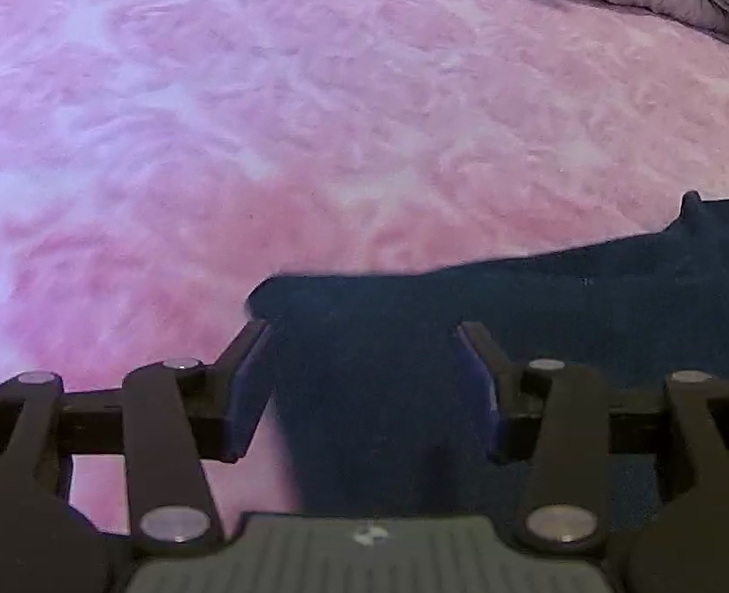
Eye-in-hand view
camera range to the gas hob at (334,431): can't see any gas hob
pink bedspread pixel: (34,145)
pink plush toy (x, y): no pink plush toy in view
